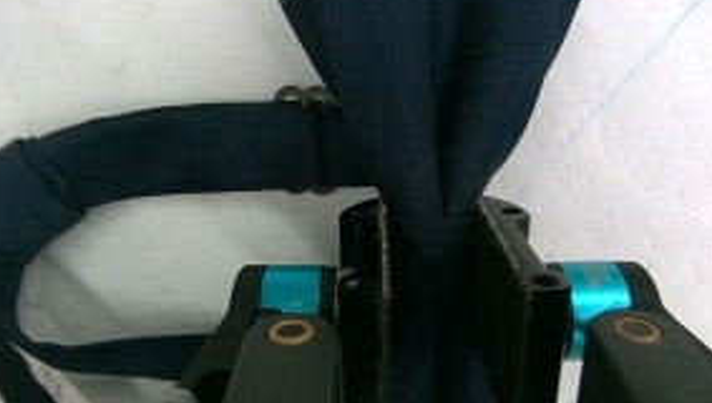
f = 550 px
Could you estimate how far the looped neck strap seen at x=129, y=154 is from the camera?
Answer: approximately 3.8 inches
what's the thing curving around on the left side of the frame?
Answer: a dark navy fabric strap
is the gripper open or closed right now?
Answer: It's partly closed, with dark fabric between the jaws.
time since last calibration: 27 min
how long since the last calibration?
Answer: 27 min
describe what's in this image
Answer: A black gripper with teal parts has gathered dark navy fabric between its jaws, with a fabric strap looping off to the left over a white surface.
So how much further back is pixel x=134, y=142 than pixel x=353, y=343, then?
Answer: approximately 0.9 inches
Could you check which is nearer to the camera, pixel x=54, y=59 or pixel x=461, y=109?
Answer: pixel x=461, y=109
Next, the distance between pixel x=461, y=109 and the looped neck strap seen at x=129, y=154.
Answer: approximately 2.2 inches
